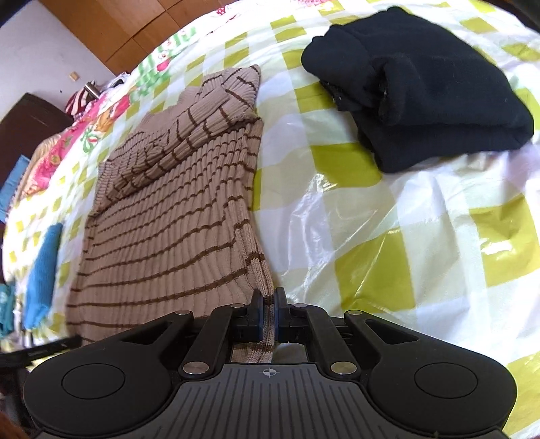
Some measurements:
Depth-wise, which is further back, the spot at x=122, y=66 or the spot at x=65, y=209?
A. the spot at x=122, y=66
B. the spot at x=65, y=209
Answer:
A.
Report the depth value at the spot at x=110, y=248.
A. 0.084 metres
B. 0.318 metres
C. 0.164 metres
Answer:
B.
Compute the depth of the spot at x=254, y=194 in camera coordinates.
A. 0.368 metres
B. 0.592 metres
C. 0.229 metres
D. 0.142 metres
Answer:
C.
Which of these two is further from the camera: the spot at x=65, y=176, the spot at x=254, y=229?
A. the spot at x=65, y=176
B. the spot at x=254, y=229
Answer:
A.
